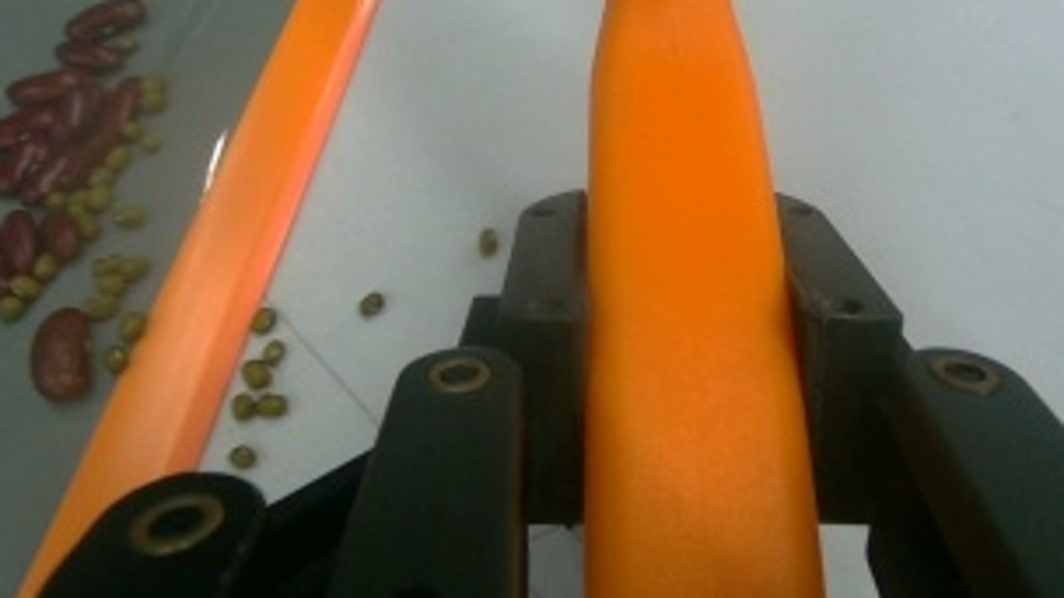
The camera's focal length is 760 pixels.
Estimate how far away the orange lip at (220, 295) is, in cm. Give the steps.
Actual size: about 1.9 cm
Edges: (170, 272), (253, 310)
Size in pixels = sqrt((253 - 170)^2 + (310 - 272)^2) = 91 px
Distance = focal length * actual size / size in pixels = 760 * 1.9 / 91 = 15.9 cm
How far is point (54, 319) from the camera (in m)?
0.146
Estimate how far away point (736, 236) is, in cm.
8.9
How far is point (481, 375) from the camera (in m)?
0.072
